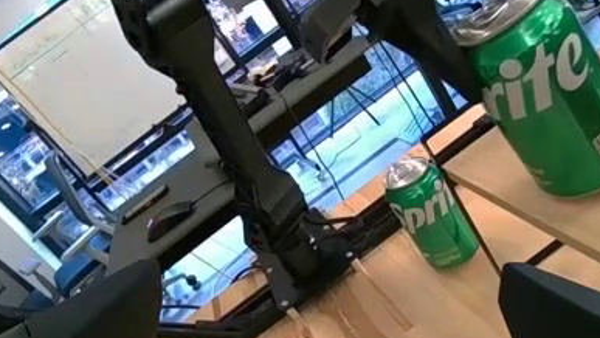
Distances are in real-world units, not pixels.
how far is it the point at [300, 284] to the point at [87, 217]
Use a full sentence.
The segment joining the point at [300, 284] and the point at [87, 217] has a length of 2.49 m.
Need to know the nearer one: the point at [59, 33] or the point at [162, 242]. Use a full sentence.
Of the point at [59, 33] and the point at [162, 242], nearest the camera position is the point at [162, 242].
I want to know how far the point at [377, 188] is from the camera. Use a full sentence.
By my estimate, the point at [377, 188] is 0.82 m from the camera.
